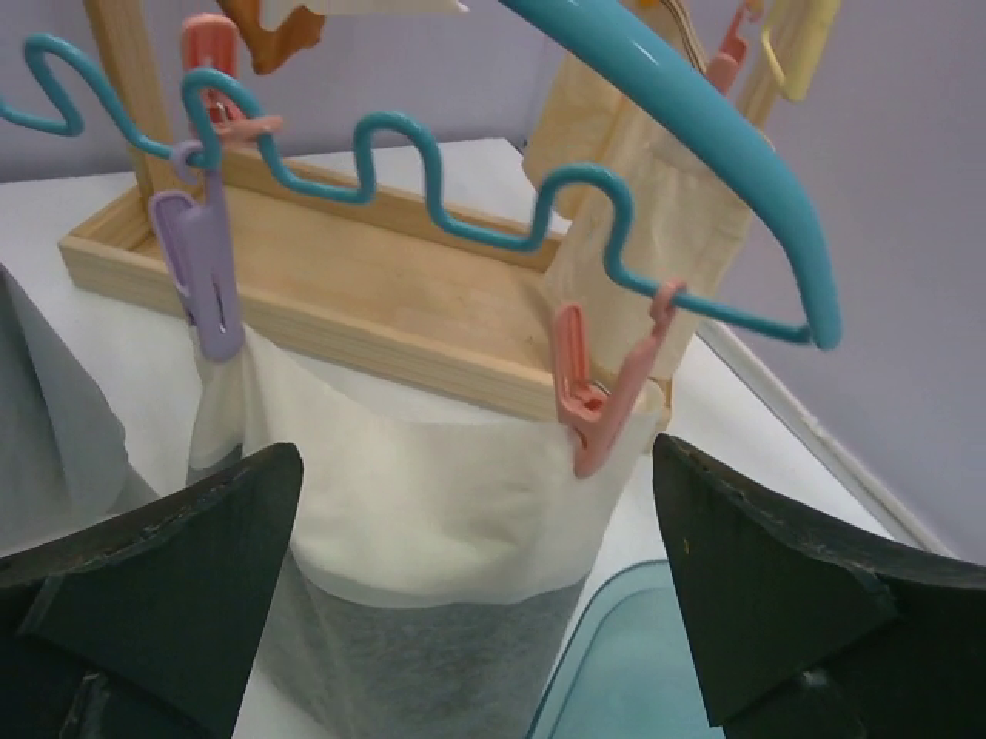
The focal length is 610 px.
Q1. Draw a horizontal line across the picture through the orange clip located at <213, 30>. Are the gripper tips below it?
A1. Yes.

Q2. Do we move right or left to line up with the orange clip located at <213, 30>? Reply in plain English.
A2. Left!

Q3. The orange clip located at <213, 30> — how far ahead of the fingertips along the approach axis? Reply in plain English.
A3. It's 10.1 centimeters.

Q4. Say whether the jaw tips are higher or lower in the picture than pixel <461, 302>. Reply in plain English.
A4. The jaw tips are lower in the picture.

